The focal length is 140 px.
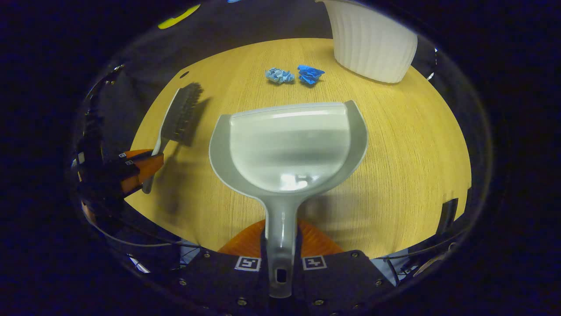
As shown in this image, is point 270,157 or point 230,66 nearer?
point 270,157

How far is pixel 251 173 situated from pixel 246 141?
51 mm

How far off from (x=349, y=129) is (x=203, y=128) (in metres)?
0.252

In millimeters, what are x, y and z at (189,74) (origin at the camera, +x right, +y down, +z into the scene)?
(-390, -418, 380)

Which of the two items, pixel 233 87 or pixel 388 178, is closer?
pixel 388 178

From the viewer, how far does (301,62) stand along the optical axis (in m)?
0.254

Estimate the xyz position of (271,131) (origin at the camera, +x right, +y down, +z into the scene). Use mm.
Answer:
(-14, -44, 182)

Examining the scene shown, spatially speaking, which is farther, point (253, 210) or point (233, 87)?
point (233, 87)

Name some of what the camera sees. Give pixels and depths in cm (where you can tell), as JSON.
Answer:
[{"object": "broom", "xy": [177, 118]}, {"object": "grey-white dustpan", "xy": [287, 145], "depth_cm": 17.4}, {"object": "white ribbed garbage bin", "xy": [372, 41]}]

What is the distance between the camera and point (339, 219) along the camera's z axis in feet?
0.473

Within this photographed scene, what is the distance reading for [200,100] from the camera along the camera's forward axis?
27.2 cm

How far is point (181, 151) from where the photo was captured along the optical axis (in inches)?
9.08

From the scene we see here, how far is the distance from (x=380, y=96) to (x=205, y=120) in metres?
0.349

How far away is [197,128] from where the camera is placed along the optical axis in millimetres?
240

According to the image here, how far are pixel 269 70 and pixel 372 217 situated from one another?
0.323m

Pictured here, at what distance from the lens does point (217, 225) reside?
172 millimetres

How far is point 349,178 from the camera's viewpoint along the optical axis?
0.520ft

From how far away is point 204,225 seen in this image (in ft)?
0.576
